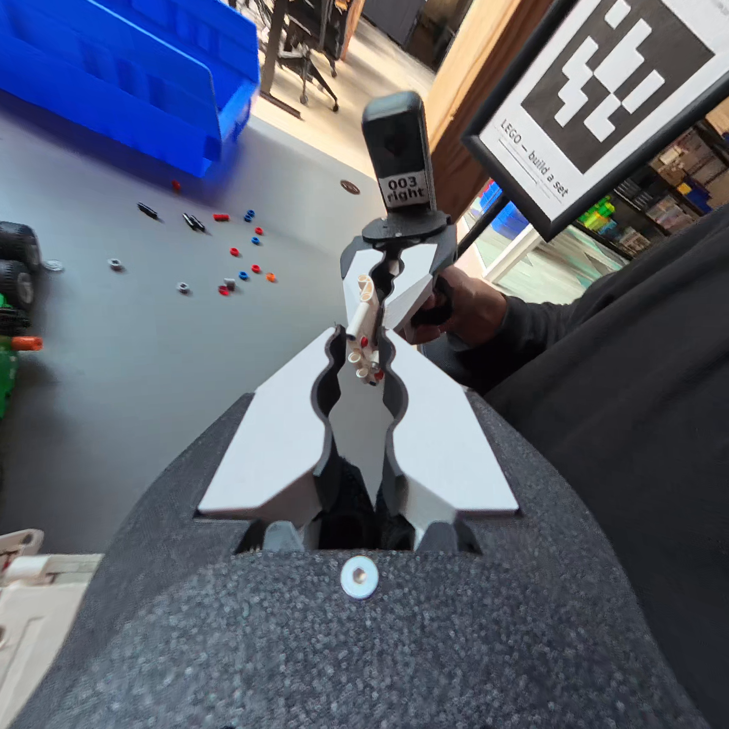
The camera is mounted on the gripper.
distance from camera to the smooth matt desk at (158, 394), in centimetres? Leave out the unit. 20.0
Which sits closer to the camera, the spot at pixel (68, 441) or the spot at pixel (687, 352), in this frame? spot at pixel (68, 441)
distance from camera to the spot at pixel (497, 522), in centimetres? Leave out the unit. 6.2
